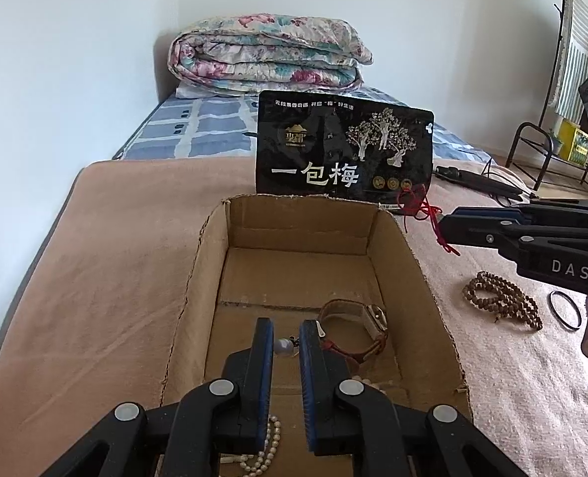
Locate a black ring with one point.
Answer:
(564, 308)

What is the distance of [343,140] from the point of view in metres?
0.37

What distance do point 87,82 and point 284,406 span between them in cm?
57.7

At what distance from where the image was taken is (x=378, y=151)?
0.38 metres

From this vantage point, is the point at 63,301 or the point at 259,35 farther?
the point at 259,35

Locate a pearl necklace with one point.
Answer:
(255, 458)

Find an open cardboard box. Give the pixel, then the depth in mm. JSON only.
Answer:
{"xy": [422, 288], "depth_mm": 223}

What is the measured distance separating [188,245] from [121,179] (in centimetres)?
20.3

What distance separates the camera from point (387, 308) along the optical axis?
26.8cm

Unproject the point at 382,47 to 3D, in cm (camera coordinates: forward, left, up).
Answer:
(139.6, -49.0, 105.0)

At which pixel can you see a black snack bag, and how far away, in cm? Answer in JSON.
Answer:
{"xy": [345, 149], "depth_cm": 37.1}

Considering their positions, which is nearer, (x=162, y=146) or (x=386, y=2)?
(x=162, y=146)

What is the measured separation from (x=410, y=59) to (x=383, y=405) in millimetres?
1873

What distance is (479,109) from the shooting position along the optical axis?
5.568 feet

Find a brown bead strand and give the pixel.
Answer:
[503,297]

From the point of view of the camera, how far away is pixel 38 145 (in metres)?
0.28

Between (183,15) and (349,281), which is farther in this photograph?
(183,15)

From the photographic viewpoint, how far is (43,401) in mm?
155

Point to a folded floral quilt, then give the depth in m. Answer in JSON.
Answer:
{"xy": [268, 55], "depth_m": 0.940}

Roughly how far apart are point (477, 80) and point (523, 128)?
1.562 ft

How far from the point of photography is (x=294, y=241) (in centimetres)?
32.1

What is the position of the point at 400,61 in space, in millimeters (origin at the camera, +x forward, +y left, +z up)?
(1457, -607, 1008)

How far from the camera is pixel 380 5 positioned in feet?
4.04
